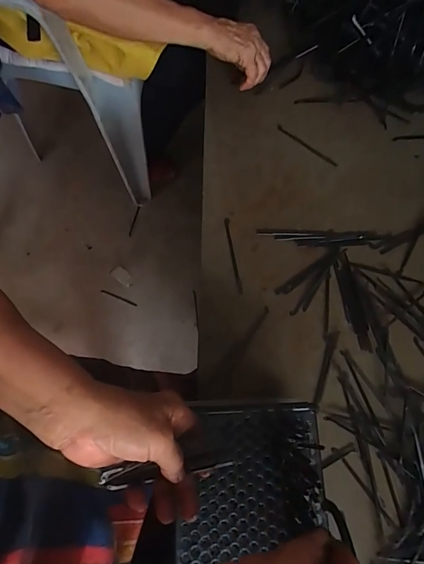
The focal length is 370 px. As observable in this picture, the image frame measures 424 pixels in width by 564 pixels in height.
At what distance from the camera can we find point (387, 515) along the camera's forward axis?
0.43m

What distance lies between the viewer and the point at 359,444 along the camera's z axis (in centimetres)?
45.0

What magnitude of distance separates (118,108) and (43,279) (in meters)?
0.50

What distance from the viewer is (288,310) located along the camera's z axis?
19.77 inches

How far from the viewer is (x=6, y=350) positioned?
28.2 centimetres

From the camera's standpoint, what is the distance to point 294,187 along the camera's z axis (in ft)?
1.82

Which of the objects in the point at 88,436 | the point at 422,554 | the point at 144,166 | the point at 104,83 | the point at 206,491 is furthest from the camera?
the point at 144,166

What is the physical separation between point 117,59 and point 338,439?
0.70 meters

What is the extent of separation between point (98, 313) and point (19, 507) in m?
0.77

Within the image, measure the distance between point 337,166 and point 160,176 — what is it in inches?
23.99

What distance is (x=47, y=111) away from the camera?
96.7 cm

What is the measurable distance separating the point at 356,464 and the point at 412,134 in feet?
1.66

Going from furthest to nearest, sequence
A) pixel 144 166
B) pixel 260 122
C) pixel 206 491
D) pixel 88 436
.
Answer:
pixel 144 166 > pixel 260 122 > pixel 206 491 > pixel 88 436

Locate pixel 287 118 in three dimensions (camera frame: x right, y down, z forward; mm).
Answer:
(118, -258, 587)

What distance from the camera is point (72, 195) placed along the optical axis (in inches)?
45.30

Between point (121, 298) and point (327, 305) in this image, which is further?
point (121, 298)

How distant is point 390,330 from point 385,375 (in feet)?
0.20

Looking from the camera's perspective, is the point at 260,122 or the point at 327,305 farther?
the point at 260,122

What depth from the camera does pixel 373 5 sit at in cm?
58.7

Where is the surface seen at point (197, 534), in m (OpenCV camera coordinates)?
(-0.014, 0.230, 0.339)

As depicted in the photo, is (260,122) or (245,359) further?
(260,122)

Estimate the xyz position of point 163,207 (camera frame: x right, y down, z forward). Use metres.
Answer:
(-0.140, -0.216, 1.080)

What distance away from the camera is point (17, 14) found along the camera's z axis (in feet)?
2.01
